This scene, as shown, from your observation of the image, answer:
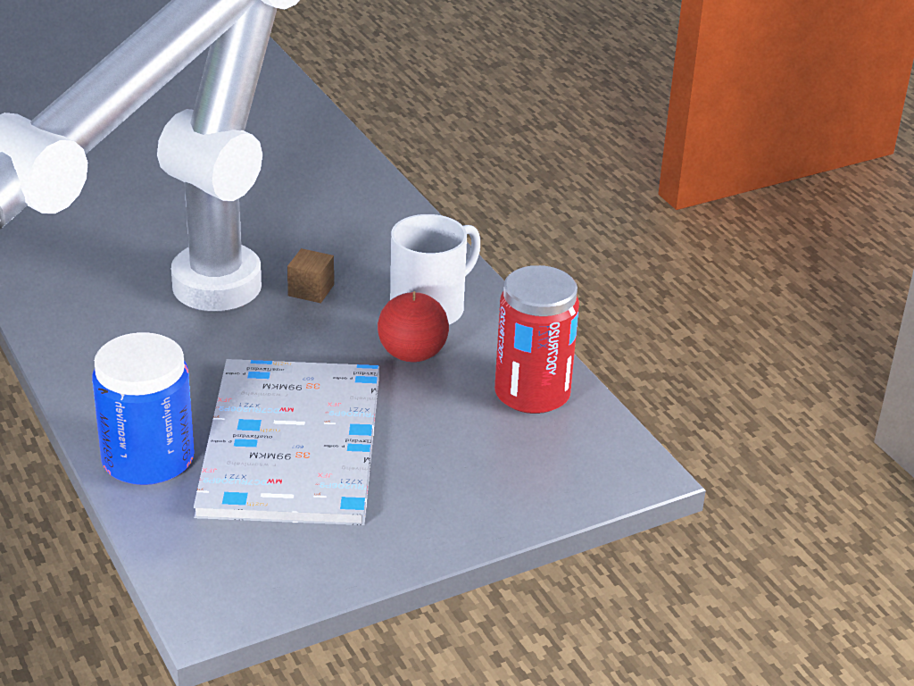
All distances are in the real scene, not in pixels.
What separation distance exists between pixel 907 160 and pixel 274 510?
2666 mm

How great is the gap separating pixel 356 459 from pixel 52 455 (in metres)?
1.42

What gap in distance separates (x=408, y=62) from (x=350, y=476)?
270.6cm

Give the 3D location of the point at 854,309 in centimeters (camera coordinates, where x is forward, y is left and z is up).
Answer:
(340.3, -79.4, 6.7)

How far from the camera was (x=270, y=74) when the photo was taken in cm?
234.3

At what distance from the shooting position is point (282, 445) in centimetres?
167.4

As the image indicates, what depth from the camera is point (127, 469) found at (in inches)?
63.87

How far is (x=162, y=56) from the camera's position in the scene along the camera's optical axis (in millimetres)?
1686

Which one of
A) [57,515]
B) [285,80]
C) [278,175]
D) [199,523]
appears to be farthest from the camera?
[57,515]

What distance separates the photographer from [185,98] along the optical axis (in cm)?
227.7

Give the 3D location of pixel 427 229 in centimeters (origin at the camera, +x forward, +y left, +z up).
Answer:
(188.5, 3.3, 12.6)

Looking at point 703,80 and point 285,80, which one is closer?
point 285,80

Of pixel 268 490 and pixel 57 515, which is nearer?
pixel 268 490

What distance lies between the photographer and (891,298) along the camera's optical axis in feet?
11.28

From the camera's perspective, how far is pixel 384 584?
154.1cm

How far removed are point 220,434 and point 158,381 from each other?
13.1 cm

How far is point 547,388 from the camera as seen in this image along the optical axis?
5.666 feet
